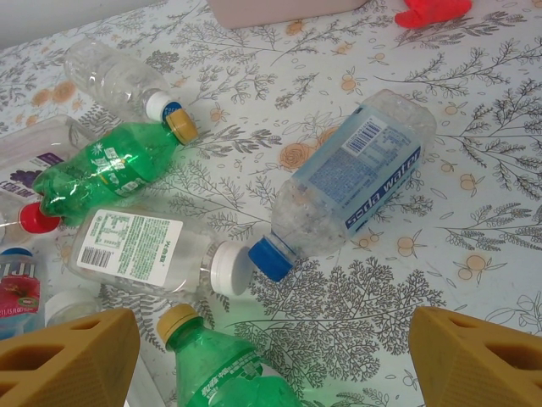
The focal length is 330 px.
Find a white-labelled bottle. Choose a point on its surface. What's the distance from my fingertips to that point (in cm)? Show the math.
Where the fingertips would meet: at (273, 324), depth ≈ 9.4 cm
White-labelled bottle: at (121, 82), depth ≈ 33.2 cm
Ahead = object depth - fingertip depth = 33.2 - 9.4 = 23.8 cm
Right of the fingertips ≈ -15.1 cm
Down from the fingertips ≈ -15.5 cm
Total distance = √(ahead² + right² + down²) = √(23.8² + (-15.1)² + (-15.5)²) = 32.2 cm
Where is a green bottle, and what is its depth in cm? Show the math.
Position in the image: (115, 165)
Edge pixels: (41, 208), (191, 121)
Apparent span = √((191 - 41)² + (208 - 121)²) = 173 px
Real span ≈ 16.1 cm
Depth = focal length × real span / apparent span = 330 × 16.1 / 173 = 30.7 cm
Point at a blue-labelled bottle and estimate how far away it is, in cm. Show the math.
Position in the image: (334, 194)
Edge pixels: (261, 269), (419, 106)
Apparent span = √((419 - 261)² + (269 - 106)²) = 227 px
Real span ≈ 15.9 cm
Depth = focal length × real span / apparent span = 330 × 15.9 / 227 = 23.1 cm
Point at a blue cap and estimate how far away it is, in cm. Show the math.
Position in the image: (264, 254)
Edge pixels: (254, 245), (284, 275)
Apparent span = √((284 - 254)² + (275 - 245)²) = 42 px
Real span ≈ 3.0 cm
Depth = focal length × real span / apparent span = 330 × 3.0 / 42 = 23.6 cm
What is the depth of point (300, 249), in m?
0.234
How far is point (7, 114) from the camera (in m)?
0.470
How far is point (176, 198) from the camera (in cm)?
32.8
